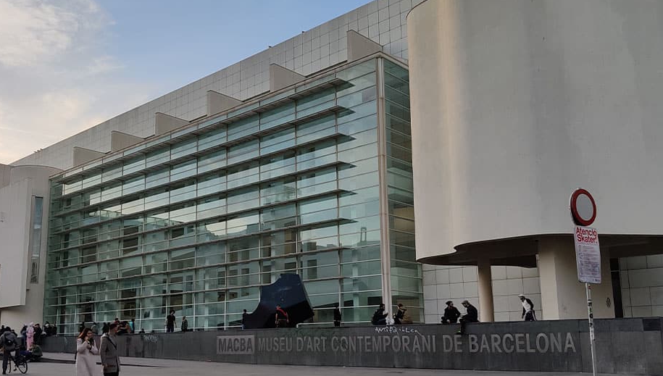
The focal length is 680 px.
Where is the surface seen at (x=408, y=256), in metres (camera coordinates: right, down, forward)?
(3.80, 3.43, 33.82)

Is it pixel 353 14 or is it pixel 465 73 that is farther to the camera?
pixel 353 14

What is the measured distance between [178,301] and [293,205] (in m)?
12.2

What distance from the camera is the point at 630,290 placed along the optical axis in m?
29.9

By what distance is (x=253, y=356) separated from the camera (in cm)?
2680

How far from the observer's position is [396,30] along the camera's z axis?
38873 millimetres

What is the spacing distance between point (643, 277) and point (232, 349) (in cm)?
1777

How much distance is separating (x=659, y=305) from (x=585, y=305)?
6051 millimetres

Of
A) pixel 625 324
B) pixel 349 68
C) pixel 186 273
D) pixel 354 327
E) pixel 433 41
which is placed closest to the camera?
pixel 625 324

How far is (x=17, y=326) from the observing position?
54.6 m

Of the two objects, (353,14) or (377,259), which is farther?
(353,14)

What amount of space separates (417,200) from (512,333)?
10324mm

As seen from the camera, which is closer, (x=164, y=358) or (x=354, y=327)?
(x=354, y=327)

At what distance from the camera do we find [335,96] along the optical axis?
118 feet

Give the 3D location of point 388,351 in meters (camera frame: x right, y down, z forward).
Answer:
(1.87, 5.35, 22.19)

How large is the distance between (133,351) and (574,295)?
21.2 meters

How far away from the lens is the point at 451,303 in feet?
81.2

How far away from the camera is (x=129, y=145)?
170 feet

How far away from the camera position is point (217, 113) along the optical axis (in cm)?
4293

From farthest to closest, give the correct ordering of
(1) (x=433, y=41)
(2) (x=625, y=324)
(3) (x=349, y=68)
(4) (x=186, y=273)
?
(4) (x=186, y=273)
(3) (x=349, y=68)
(1) (x=433, y=41)
(2) (x=625, y=324)

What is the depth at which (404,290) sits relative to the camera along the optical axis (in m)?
33.5

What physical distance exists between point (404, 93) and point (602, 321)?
19.9 meters

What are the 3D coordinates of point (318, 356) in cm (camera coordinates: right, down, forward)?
(-47, 608, 2430)
